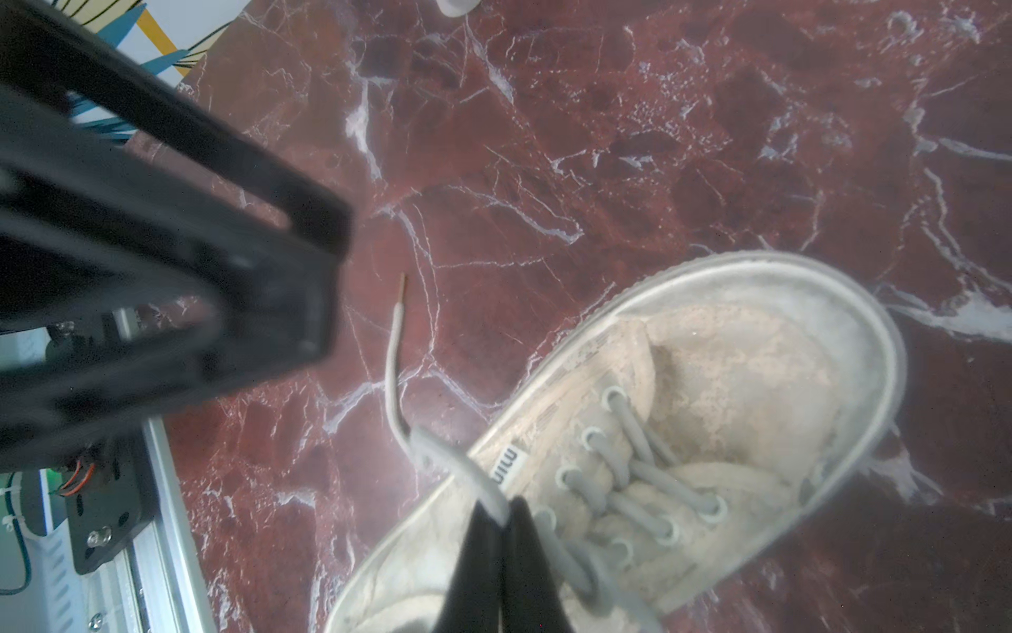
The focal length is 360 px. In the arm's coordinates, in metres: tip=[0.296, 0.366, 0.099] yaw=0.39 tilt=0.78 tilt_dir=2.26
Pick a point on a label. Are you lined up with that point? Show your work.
Label: pixel (511, 466)
Going straight down, the gripper lands at: (521, 494)
Gap right in the image: about -0.004 m
Gap up in the image: about 0.008 m
Image right, in the arm's axes = (cos(yaw), sin(yaw)) = (cos(0.39), sin(0.39)) = (0.925, 0.380)
Image up, in the arm's axes = (-sin(yaw), cos(yaw)) = (-0.380, 0.925)
Move = gap right * image right + gap up * image up = -0.004 * (0.925, 0.380) + 0.008 * (-0.380, 0.925) = (-0.007, 0.006) m
Goal = tip + move = (0.296, 0.366) + (-0.007, 0.006) = (0.289, 0.372) m
Distance to move = sqrt((-0.007)^2 + 0.006^2) = 0.009 m
Lined up (within 0.02 m)? 0.009 < 0.02, so yes
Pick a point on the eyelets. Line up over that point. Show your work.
Eyelets: pixel (593, 438)
Going straight down, the gripper lands at: (521, 494)
Gap right in the image: about 0.024 m
Gap up in the image: about 0.017 m
Image right, in the arm's axes = (cos(yaw), sin(yaw)) = (cos(0.39), sin(0.39)) = (0.925, 0.380)
Image up, in the arm's axes = (-sin(yaw), cos(yaw)) = (-0.380, 0.925)
Move = gap right * image right + gap up * image up = 0.024 * (0.925, 0.380) + 0.017 * (-0.380, 0.925) = (0.016, 0.025) m
Goal = tip + move = (0.296, 0.366) + (0.016, 0.025) = (0.312, 0.391) m
Distance to move = sqrt(0.016^2 + 0.025^2) = 0.030 m
Lined up already (within 0.02 m)? 0.030 >= 0.02, so no
